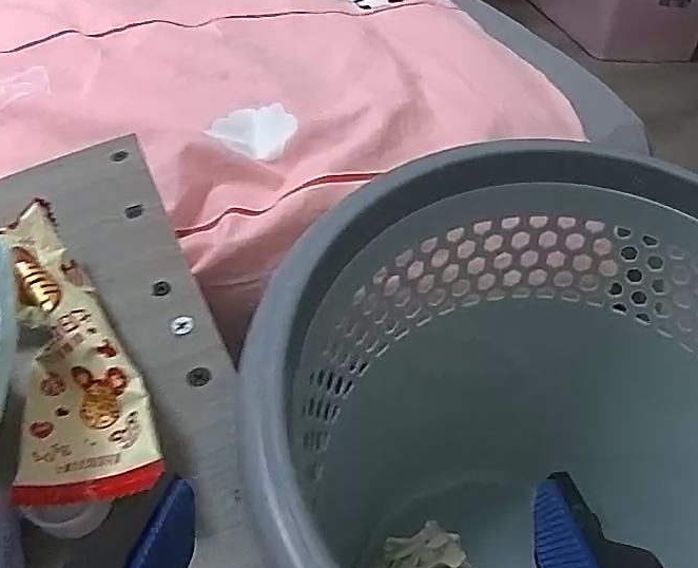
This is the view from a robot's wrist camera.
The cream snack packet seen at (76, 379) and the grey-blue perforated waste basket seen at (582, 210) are 23.2 cm apart.
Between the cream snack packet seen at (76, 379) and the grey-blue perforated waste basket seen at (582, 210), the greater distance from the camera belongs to the grey-blue perforated waste basket.
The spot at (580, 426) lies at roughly 38.0 cm from the camera.
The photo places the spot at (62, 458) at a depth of 17.5 cm.
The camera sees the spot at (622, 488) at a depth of 37.6 cm.
